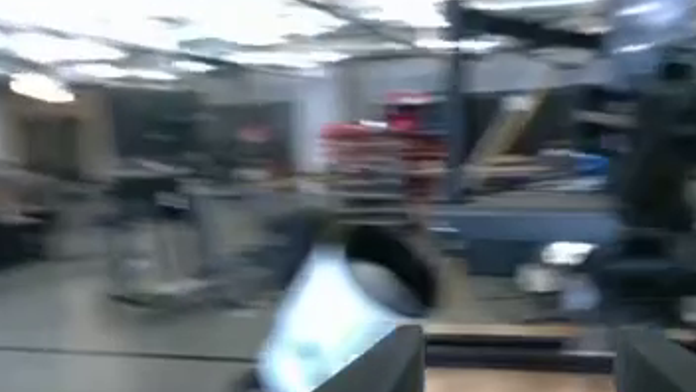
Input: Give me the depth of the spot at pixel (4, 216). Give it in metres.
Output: The spot at pixel (4, 216) appears at a camera distance of 4.43 metres.
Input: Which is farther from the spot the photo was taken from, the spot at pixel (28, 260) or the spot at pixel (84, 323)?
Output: For the spot at pixel (28, 260) versus the spot at pixel (84, 323), the deeper object is the spot at pixel (28, 260).
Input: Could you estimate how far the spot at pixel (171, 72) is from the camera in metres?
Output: The spot at pixel (171, 72) sits 4.41 metres from the camera.
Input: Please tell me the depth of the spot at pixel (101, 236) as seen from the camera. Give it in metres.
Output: As far as I can tell, the spot at pixel (101, 236) is 4.55 metres from the camera.
